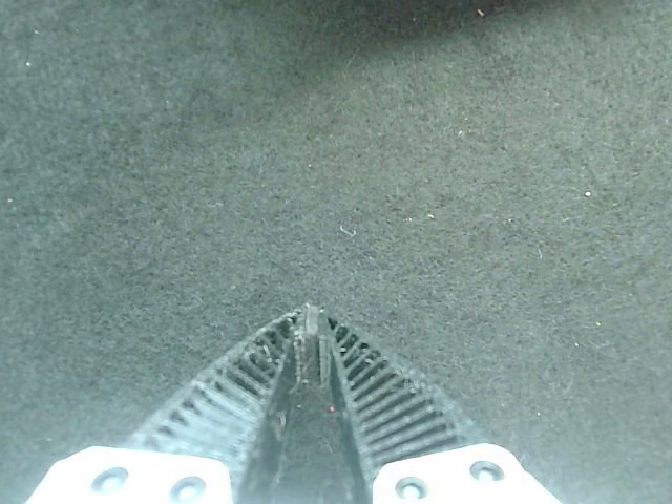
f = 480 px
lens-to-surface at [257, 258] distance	176 millimeters
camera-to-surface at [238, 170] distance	178 millimeters
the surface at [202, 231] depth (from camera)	178 millimeters
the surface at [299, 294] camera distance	171 millimeters
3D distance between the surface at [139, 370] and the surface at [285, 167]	92 millimeters
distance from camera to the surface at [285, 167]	177 millimeters
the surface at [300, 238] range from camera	175 millimeters
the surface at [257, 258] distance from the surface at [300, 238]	18 millimeters
